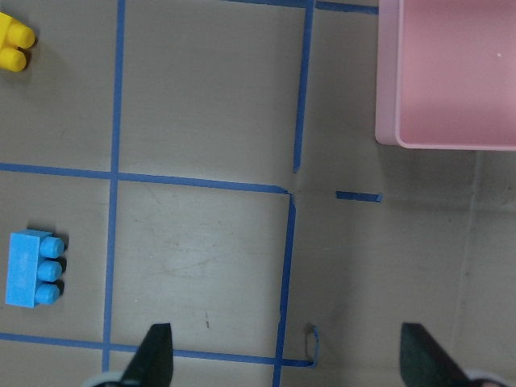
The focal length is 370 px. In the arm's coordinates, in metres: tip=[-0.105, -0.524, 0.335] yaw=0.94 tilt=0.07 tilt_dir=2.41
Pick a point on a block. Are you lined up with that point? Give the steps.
Block: at (35, 249)
Going straight down, the gripper lands at: (270, 225)
Offset right in the picture ≈ -0.302 m
Offset up in the picture ≈ -0.020 m
Picture right, in the arm's axes = (cos(yaw), sin(yaw)) = (cos(0.94), sin(0.94)) = (0.590, 0.808)
Picture up, in the arm's axes = (-sin(yaw), cos(yaw)) = (-0.808, 0.590)
Move = offset right * picture right + offset up * picture up = -0.302 * (0.590, 0.808) + (-0.020) * (-0.808, 0.590) = (-0.162, -0.256) m
Goal = tip + move = (-0.105, -0.524) + (-0.162, -0.256) = (-0.267, -0.780) m
Distance to move = sqrt((-0.162)^2 + (-0.256)^2) = 0.303 m
Lined up (within 0.02 m)? 0.303 >= 0.02, so no
